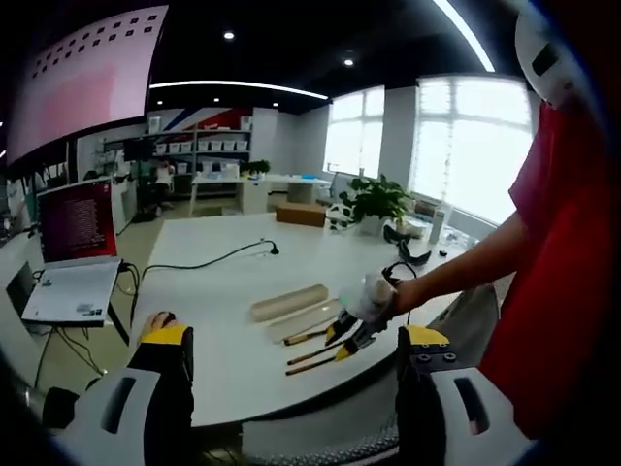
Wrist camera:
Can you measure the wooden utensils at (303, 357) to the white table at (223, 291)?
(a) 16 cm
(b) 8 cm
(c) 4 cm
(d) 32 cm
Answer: (d) 32 cm
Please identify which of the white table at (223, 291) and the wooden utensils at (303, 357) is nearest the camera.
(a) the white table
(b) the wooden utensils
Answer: (b) the wooden utensils
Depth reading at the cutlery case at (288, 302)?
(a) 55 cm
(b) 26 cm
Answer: (a) 55 cm
